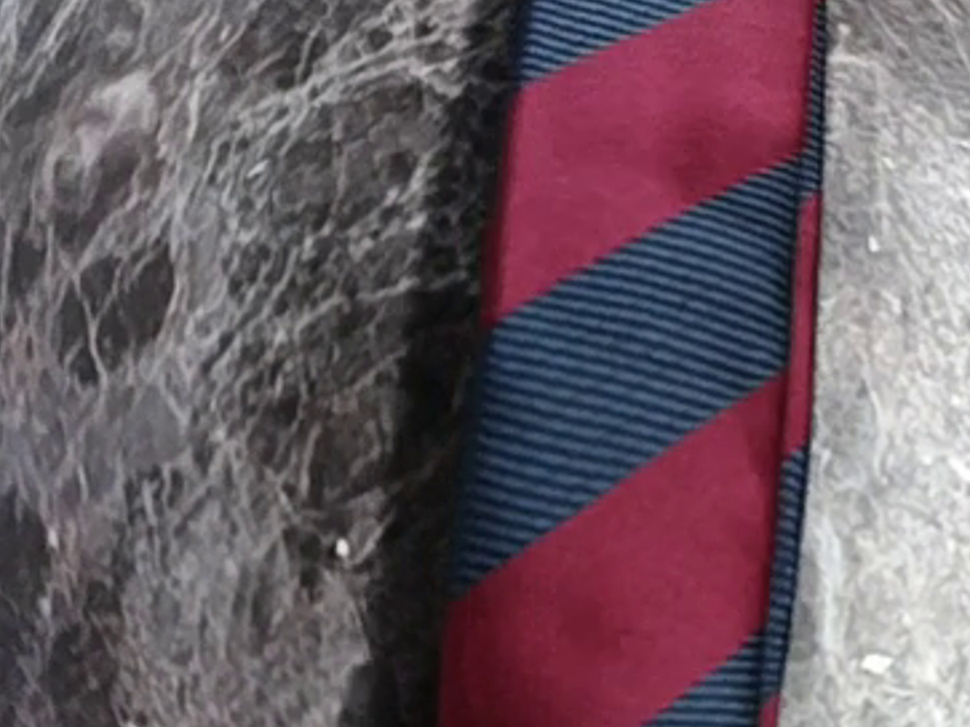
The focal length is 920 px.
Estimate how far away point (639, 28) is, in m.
0.10
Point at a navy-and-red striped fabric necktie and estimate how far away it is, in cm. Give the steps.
Pixel: (642, 396)
Endpoints: (476, 392), (808, 426)
Span in the image = sqrt((808 - 476)^2 + (426 - 392)^2) = 334 px
Actual span ≈ 3.6 cm
Distance = focal length * actual span / span in the image = 920 * 3.6 / 334 = 9.9 cm
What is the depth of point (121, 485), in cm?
10.1
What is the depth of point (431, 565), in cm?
10.2
